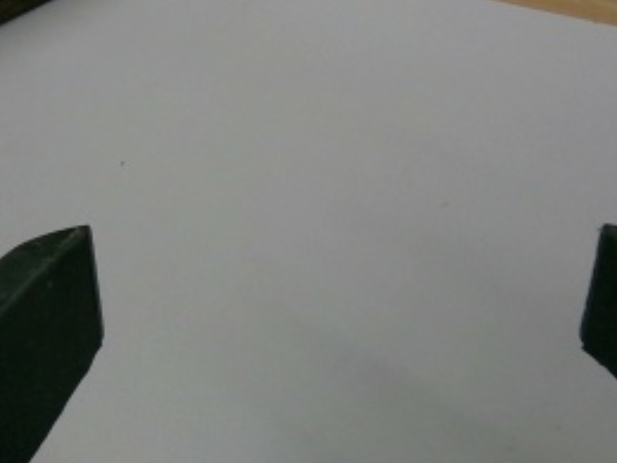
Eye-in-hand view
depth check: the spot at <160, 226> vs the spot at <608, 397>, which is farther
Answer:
spot at <160, 226>
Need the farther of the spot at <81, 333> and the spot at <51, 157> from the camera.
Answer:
spot at <51, 157>
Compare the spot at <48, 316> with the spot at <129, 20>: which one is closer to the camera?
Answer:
spot at <48, 316>
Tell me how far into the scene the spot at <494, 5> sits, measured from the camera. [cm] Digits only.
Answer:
39.3
